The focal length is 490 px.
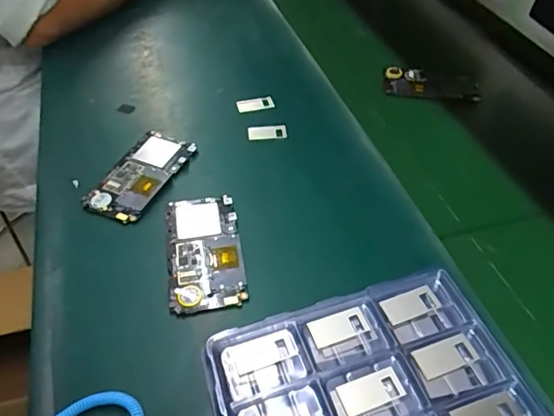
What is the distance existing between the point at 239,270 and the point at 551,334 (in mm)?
437

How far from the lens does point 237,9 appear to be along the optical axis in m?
0.77

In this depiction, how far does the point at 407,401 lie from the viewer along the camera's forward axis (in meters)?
0.33

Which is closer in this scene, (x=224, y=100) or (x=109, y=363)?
(x=109, y=363)

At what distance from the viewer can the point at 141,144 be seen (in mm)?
546

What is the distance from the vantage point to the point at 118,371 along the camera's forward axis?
1.273 ft

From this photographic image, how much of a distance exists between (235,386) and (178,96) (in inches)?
15.47

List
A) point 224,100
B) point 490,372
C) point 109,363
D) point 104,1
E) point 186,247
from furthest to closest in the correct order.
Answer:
point 104,1, point 224,100, point 186,247, point 109,363, point 490,372

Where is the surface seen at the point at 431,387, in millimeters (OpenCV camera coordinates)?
(107, 124, 340)

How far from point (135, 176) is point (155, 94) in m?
0.16

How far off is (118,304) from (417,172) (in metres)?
0.37

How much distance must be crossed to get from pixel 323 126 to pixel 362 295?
9.42 inches

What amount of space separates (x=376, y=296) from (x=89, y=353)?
234 millimetres

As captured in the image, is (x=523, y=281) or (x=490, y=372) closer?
(x=490, y=372)

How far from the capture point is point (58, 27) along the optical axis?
68.7 cm

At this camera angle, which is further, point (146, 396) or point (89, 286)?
point (89, 286)

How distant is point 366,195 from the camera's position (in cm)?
50.8

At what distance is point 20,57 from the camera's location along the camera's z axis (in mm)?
777

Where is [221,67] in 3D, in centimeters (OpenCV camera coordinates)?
(-7.5, -18.9, 66.0)

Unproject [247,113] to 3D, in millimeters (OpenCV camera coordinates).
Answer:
(-36, -115, 594)

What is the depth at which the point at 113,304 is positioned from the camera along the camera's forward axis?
1.371 ft

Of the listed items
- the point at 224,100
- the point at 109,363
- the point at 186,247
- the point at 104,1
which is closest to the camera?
the point at 109,363

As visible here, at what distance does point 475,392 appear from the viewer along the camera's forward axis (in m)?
0.33
